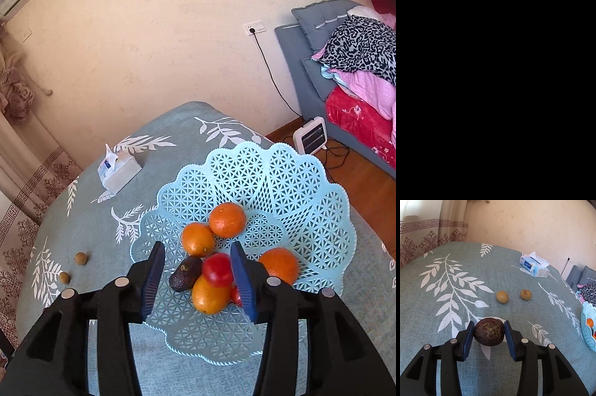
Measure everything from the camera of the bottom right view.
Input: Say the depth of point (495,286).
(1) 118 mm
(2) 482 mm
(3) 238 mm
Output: (3)
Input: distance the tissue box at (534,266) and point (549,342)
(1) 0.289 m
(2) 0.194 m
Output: (1)
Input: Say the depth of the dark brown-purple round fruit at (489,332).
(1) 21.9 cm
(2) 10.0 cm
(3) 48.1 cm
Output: (2)
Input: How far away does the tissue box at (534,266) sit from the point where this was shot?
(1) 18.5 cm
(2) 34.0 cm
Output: (2)
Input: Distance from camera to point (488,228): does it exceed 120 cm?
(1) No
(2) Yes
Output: (1)
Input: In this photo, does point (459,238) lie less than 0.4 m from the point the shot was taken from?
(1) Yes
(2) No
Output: (2)
